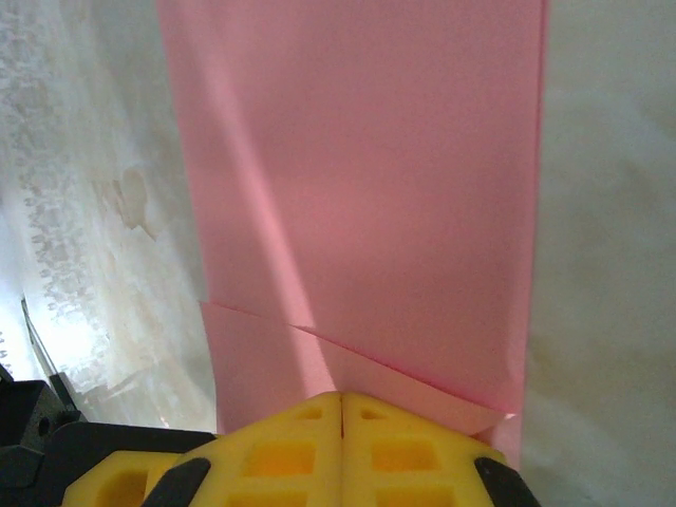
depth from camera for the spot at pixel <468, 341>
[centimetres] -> 6.7 centimetres
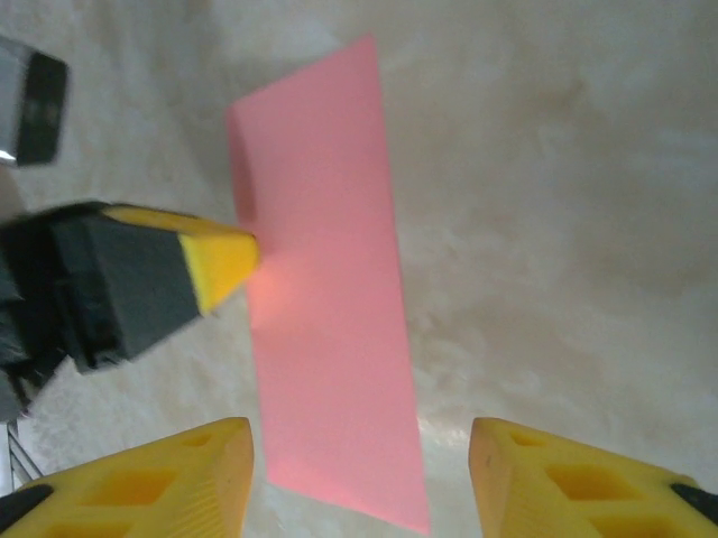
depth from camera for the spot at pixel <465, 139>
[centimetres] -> 14.7 centimetres
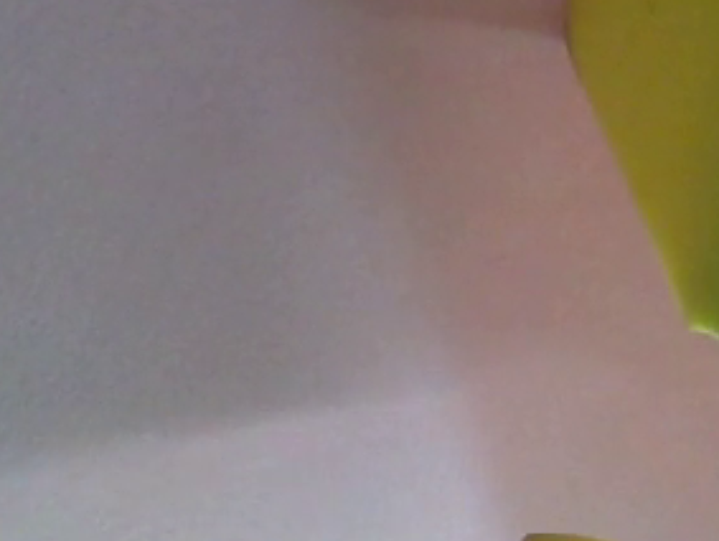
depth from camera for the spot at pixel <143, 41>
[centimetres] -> 8.3 centimetres
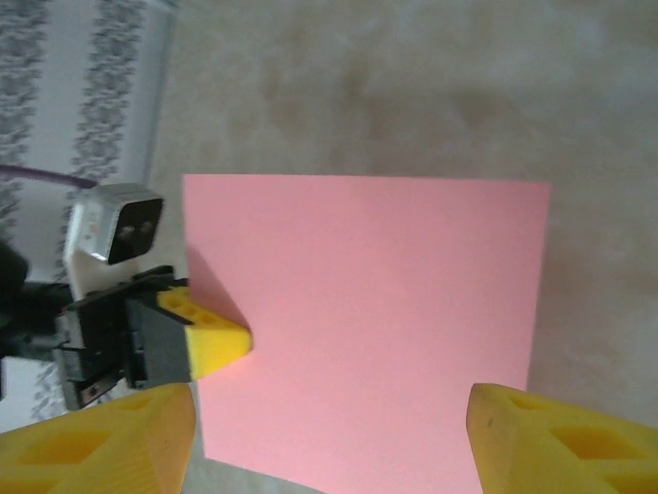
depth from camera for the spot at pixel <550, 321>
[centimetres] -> 21.7 centimetres
